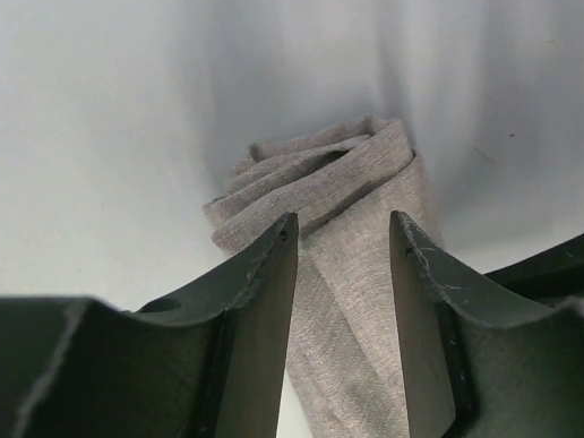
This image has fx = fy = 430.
From the end effector fingertips to the cloth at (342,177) it is two centimetres.
